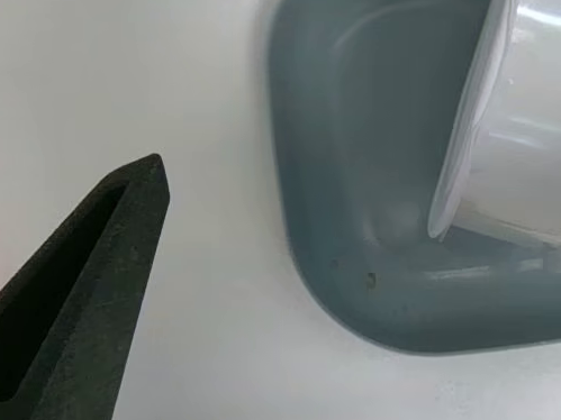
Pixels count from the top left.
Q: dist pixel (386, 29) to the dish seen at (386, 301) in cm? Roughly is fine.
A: 9
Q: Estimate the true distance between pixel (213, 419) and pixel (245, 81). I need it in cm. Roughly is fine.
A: 12
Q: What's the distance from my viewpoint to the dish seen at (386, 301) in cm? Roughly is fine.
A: 24
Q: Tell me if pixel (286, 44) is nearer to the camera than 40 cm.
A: Yep
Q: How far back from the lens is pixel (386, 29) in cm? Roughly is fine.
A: 25
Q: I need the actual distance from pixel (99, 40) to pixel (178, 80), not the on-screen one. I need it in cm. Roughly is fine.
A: 3
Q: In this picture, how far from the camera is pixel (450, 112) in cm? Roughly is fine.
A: 25
